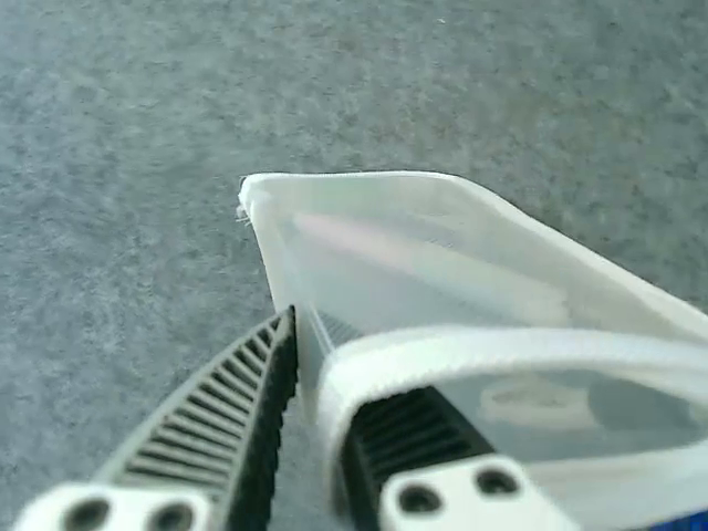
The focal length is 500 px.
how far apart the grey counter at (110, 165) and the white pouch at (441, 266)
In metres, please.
0.20
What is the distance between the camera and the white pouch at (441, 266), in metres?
0.25
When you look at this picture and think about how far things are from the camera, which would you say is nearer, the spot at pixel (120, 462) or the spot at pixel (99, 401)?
spot at pixel (120, 462)
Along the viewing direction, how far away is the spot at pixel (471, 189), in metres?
0.28
